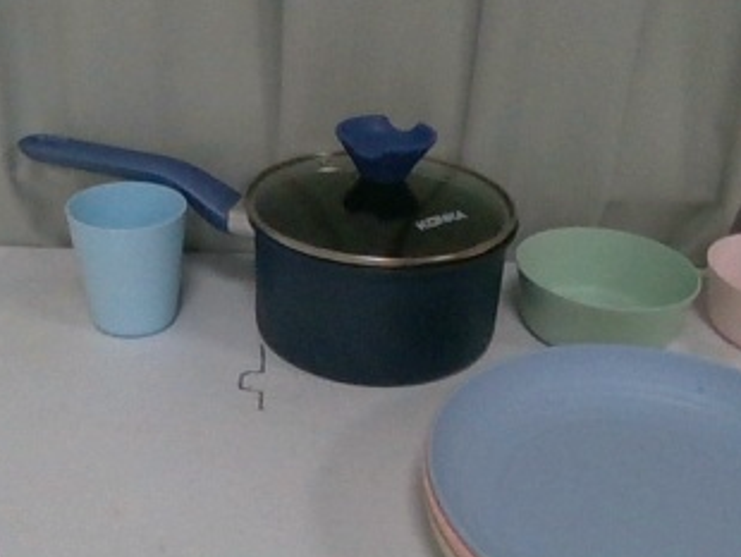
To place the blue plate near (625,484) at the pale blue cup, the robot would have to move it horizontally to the left in the image.
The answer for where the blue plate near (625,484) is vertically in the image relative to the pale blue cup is down.
